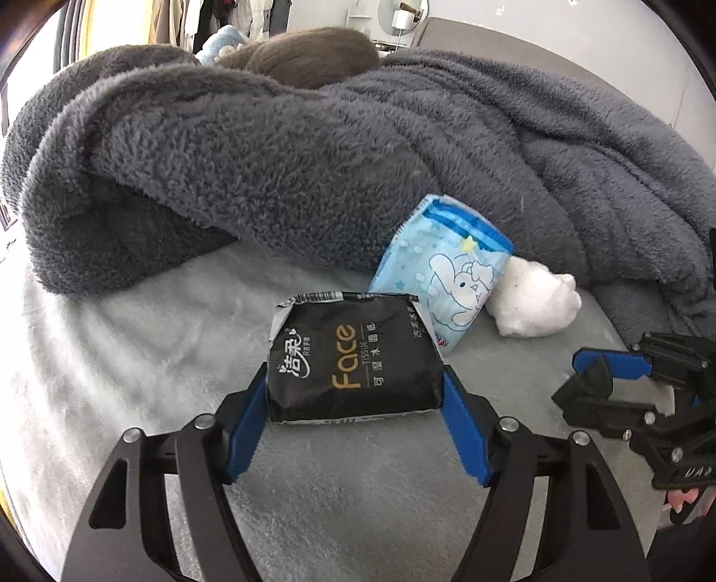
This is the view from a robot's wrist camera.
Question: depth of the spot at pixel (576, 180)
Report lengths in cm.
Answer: 18.1 cm

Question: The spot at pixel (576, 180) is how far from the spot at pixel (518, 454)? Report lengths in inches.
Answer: 10.2 in

